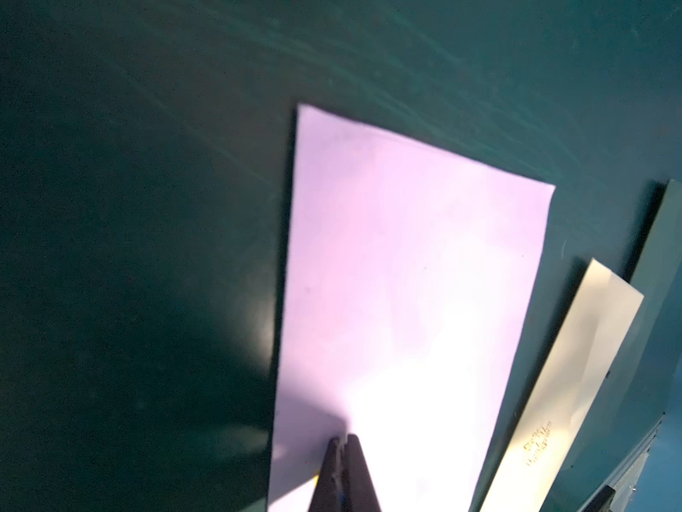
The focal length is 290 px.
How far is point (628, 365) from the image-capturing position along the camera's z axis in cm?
24.8

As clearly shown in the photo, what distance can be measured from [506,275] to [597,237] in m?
0.080

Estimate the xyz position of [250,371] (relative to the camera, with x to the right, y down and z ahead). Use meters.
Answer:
(-0.023, 0.027, 0.071)

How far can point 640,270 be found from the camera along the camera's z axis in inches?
7.72

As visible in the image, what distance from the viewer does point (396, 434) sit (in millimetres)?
104

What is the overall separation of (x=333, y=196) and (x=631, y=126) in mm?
164

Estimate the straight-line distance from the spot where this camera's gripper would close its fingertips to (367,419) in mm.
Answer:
9

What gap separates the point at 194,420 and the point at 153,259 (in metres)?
0.038

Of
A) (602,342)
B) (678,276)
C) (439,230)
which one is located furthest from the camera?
(678,276)

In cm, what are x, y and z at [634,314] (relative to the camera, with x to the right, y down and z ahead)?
(22.2, 4.1, 21.1)

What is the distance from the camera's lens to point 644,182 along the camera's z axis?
0.165 m

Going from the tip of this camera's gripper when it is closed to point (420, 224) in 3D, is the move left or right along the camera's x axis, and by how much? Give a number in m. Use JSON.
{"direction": "right", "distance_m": 0.023}

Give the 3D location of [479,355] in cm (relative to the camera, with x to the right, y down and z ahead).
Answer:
(6.0, 4.1, 12.1)

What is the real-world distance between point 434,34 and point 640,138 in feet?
0.486

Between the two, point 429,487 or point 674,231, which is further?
point 674,231

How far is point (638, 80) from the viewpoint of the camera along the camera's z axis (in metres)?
0.132

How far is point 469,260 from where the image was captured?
10.2cm

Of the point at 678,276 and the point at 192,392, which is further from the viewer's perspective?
the point at 678,276

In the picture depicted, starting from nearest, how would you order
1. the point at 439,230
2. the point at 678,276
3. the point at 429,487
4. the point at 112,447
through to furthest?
the point at 112,447 < the point at 439,230 < the point at 429,487 < the point at 678,276

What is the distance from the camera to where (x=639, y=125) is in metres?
0.143

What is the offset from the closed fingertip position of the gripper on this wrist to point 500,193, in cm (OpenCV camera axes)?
(5.6, -7.6, 1.1)

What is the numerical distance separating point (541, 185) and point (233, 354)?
125mm

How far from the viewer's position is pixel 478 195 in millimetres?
97

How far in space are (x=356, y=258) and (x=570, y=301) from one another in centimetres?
14.8

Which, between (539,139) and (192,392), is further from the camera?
(539,139)

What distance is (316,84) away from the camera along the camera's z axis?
2.50 inches

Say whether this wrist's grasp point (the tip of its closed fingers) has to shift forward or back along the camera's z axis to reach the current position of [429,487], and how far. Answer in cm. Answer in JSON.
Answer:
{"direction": "forward", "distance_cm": 3.4}
